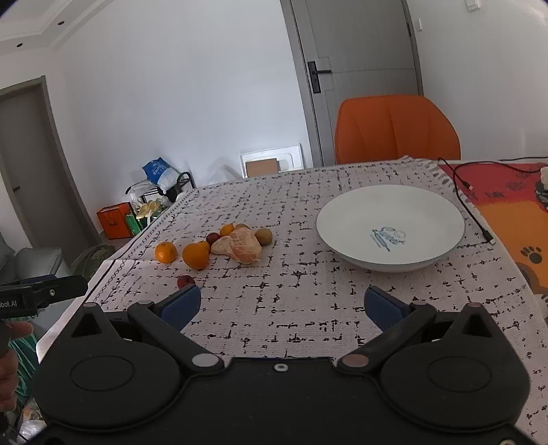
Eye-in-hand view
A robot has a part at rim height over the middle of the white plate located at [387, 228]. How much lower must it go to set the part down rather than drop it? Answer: 3.4 cm
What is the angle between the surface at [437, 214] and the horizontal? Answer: 40°
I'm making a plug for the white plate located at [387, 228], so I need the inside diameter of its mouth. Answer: 19.5 cm
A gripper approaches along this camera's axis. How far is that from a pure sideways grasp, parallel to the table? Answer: 29°
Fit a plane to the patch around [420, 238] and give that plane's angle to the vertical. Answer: 85°
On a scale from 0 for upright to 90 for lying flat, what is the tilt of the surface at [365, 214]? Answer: 68°
